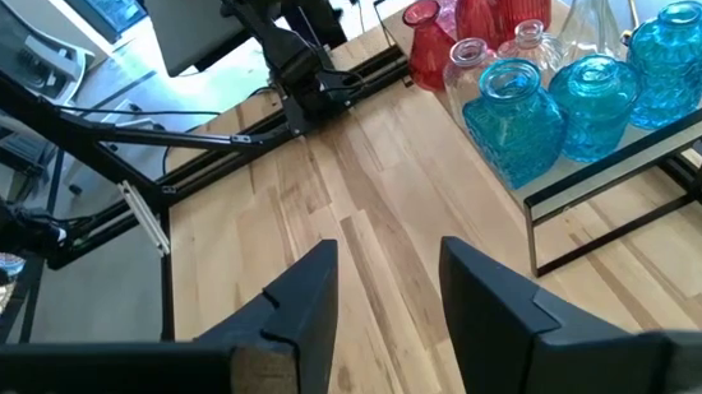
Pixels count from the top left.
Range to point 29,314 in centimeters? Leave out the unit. 213.8
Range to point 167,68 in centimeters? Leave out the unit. 99.3
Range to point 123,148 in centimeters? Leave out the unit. 78.2
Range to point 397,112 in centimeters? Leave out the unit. 72.9
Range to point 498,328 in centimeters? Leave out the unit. 7.3
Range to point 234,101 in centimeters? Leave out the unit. 95.6
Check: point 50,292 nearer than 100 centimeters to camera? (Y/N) N
